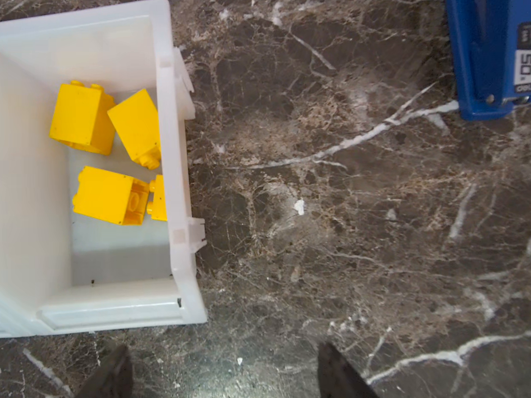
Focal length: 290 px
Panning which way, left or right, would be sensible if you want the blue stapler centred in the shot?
Right.

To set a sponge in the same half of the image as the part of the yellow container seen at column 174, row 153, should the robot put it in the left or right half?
Left.

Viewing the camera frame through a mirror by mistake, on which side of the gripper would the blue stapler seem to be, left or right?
Left.

